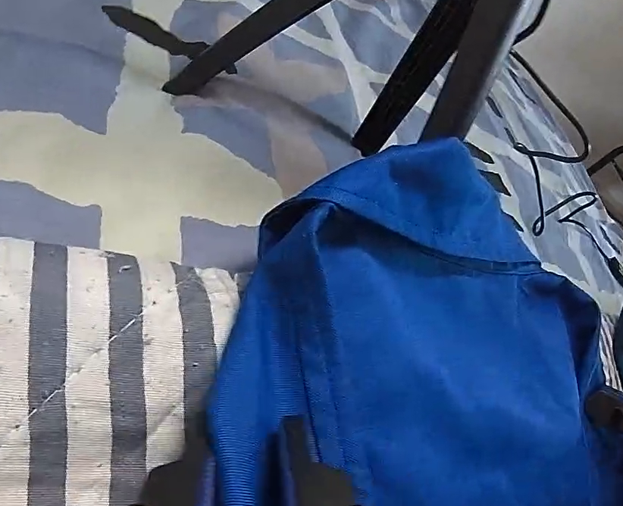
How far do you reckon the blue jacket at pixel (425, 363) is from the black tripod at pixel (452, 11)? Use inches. 5.7 inches
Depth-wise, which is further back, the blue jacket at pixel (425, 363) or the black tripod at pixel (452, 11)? The black tripod
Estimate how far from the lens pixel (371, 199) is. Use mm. 155 millimeters
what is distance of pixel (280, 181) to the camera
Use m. 0.196 meters
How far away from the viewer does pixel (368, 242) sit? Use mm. 160 millimeters
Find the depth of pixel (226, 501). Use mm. 95 millimeters
